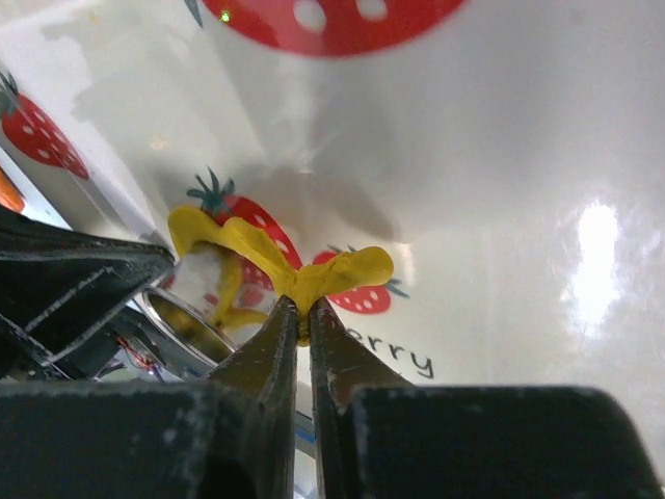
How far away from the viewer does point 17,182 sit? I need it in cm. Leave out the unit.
33.7
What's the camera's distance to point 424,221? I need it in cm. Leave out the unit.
11.8
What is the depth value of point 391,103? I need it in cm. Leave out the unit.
9.7
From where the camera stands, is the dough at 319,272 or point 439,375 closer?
dough at 319,272
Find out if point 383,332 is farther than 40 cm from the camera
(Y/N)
N.
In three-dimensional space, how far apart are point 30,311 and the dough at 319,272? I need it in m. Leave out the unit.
0.173
